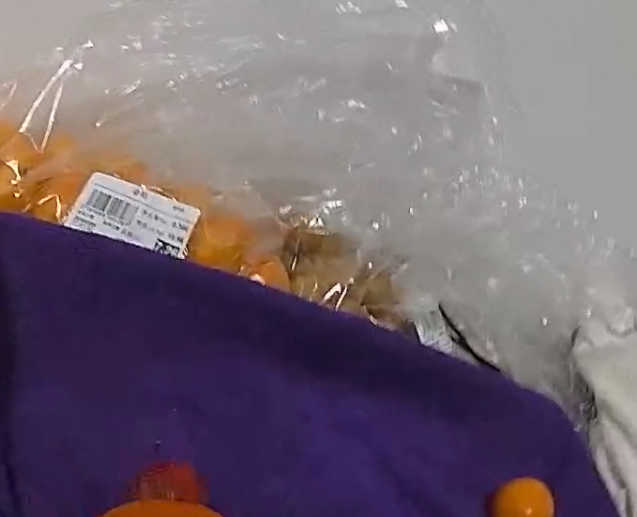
Query: Need to know the nearer one: the spot at pixel (527,81) or the spot at pixel (319,502).
A. the spot at pixel (527,81)
B. the spot at pixel (319,502)
Result: B. the spot at pixel (319,502)
Query: Between the spot at pixel (590,335) and the spot at pixel (360,478), which is at greater depth?
A. the spot at pixel (590,335)
B. the spot at pixel (360,478)
Result: A. the spot at pixel (590,335)
Query: Depth check: is the spot at pixel (318,435) in front of the spot at pixel (225,113) from the camera's point of view?
A. Yes
B. No
Result: A. Yes
Query: In three-dimensional space, how far apart are the spot at pixel (590,335) and the spot at pixel (225,113)?
A. 16 centimetres
B. 35 centimetres
Result: B. 35 centimetres
Query: From the spot at pixel (360,478), how far is the spot at pixel (370,269)?
A. 8 centimetres
B. 21 centimetres
C. 13 centimetres
Result: C. 13 centimetres
